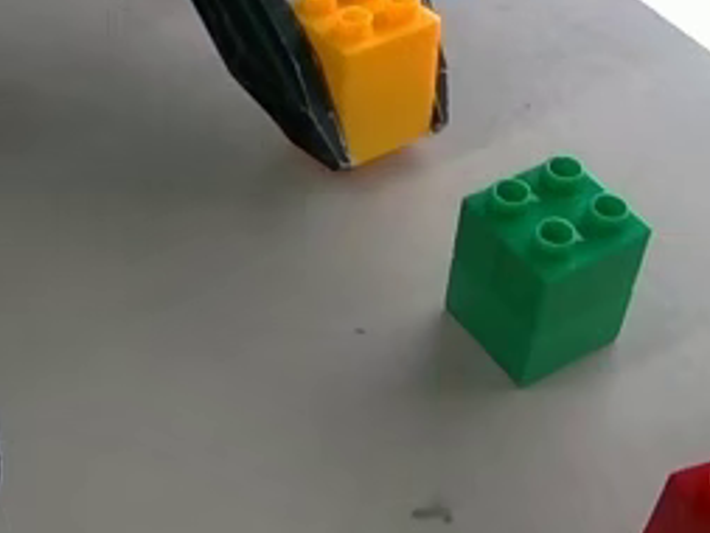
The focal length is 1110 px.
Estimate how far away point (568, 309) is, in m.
0.241
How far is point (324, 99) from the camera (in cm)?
28.5
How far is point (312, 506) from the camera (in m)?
0.233
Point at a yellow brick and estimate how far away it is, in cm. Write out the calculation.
Position in the image: (371, 32)
Edges: (326, 77), (439, 35)
Apparent span = sqrt((439 - 326)^2 + (77 - 35)^2) = 121 px
Real span: about 3.1 cm
Depth = focal length * real span / apparent span = 1110 * 3.1 / 121 = 28.4 cm
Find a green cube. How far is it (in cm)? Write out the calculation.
Position in the image: (545, 265)
Edges: (474, 335), (613, 196)
Apparent span = sqrt((613 - 474)^2 + (335 - 196)^2) = 197 px
Real span: about 4.5 cm
Depth = focal length * real span / apparent span = 1110 * 4.5 / 197 = 25.4 cm
